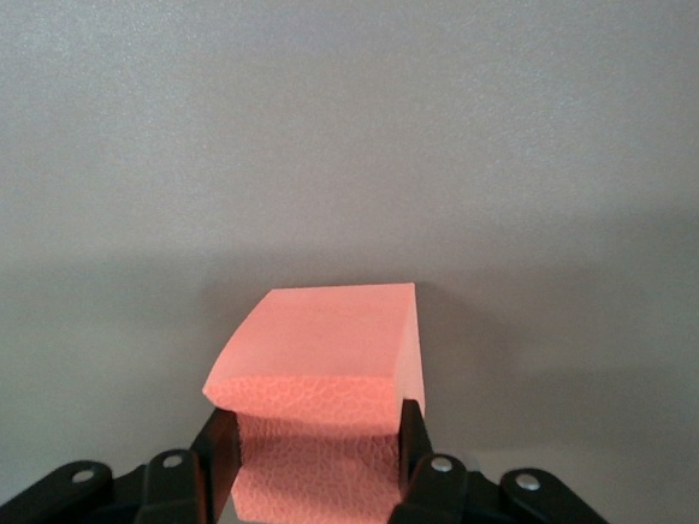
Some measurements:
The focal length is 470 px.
| the spot at (375, 309) z-depth | 17.1 centimetres |
| depth reading for the spot at (320, 123) | 17.7 centimetres |
| the spot at (392, 416) vs the spot at (563, 268) closest | the spot at (392, 416) |
| depth reading for the spot at (438, 18) | 16.3 centimetres |
| the spot at (375, 309) → the spot at (320, 123) length | 7.4 centimetres |
| the spot at (123, 301) range from camera | 20.6 centimetres |
| the spot at (396, 423) depth | 13.5 centimetres |
